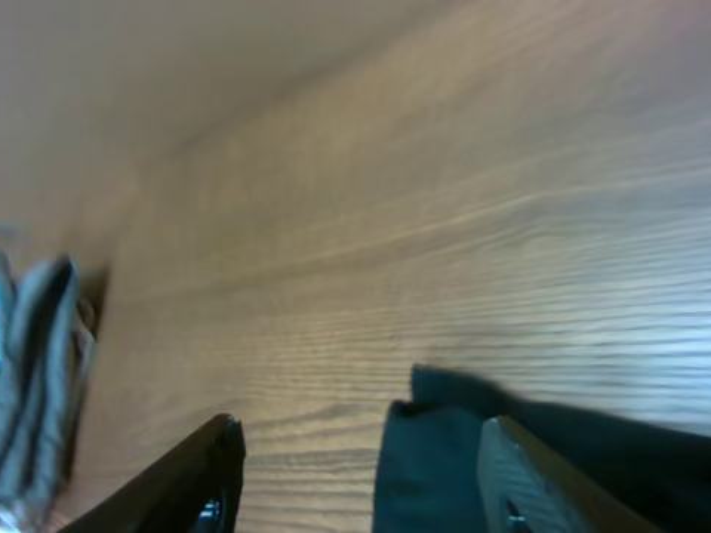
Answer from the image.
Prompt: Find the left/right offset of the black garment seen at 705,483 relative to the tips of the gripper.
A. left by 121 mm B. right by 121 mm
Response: B

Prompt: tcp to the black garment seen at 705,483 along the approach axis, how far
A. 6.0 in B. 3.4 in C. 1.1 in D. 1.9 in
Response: D

